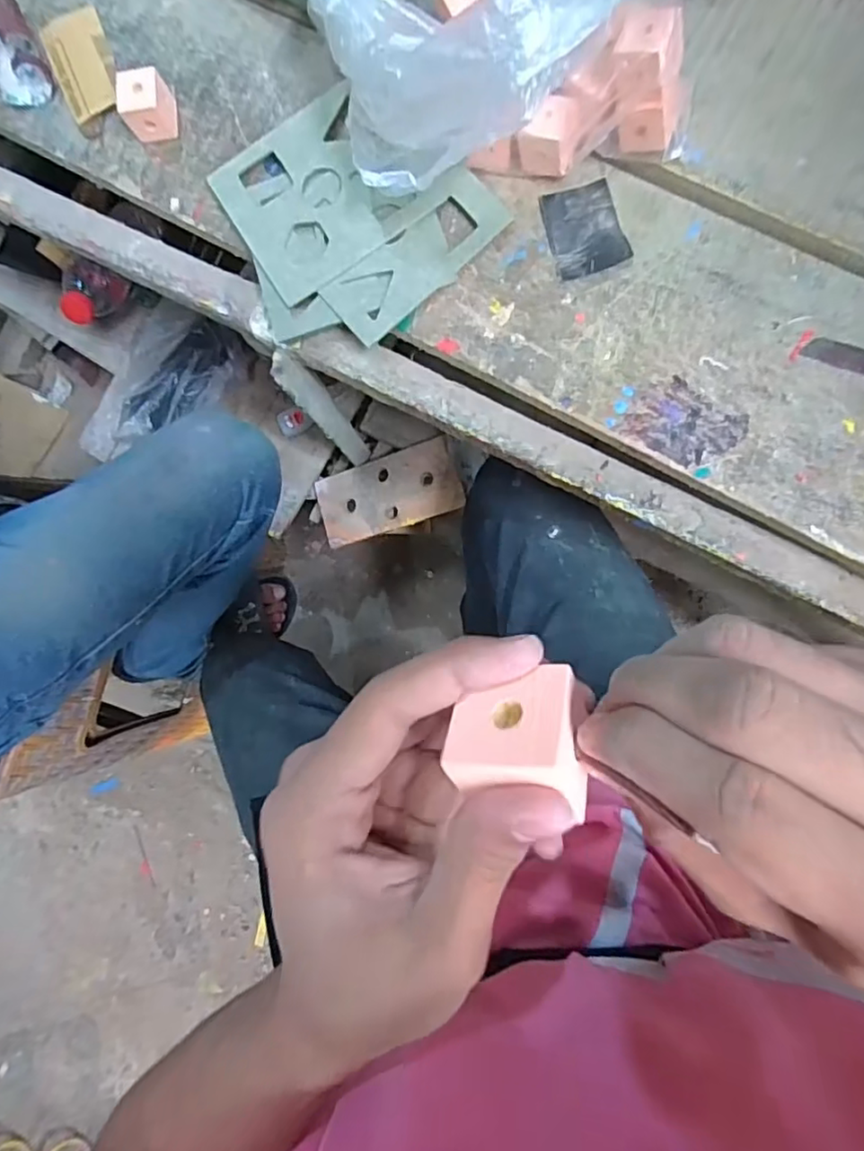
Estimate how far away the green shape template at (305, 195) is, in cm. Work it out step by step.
Opposite edges: (208, 186), (347, 88)
Physical span ≈ 12.3 cm
Apparent span = √((347 - 208)² + (186 - 88)²) = 170 px
Focal length ≈ 590 px
Depth = focal length · physical span / apparent span = 590 · 12.3 / 170 = 42.7 cm
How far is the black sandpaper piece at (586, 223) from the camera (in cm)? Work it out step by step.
Opposite edges: (572, 188), (598, 273)
Physical span ≈ 6.2 cm
Apparent span = √((598 - 572)² + (273 - 188)²) = 89 px
Depth = focal length · physical span / apparent span = 590 · 6.2 / 89 = 41.1 cm
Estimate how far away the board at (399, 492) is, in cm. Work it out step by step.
Opposite edges: (321, 518), (456, 470)
Physical span ≈ 17.9 cm
Apparent span = √((456 - 321)² + (518 - 470)²) = 143 px
Depth = focal length · physical span / apparent span = 590 · 17.9 / 143 = 73.9 cm
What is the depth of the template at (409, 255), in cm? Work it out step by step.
Opposite edges: (344, 326), (489, 190)
Physical span ≈ 14.1 cm
Apparent span = √((489 - 344)² + (326 - 190)²) = 199 px
Depth = focal length · physical span / apparent span = 590 · 14.1 / 199 = 41.8 cm
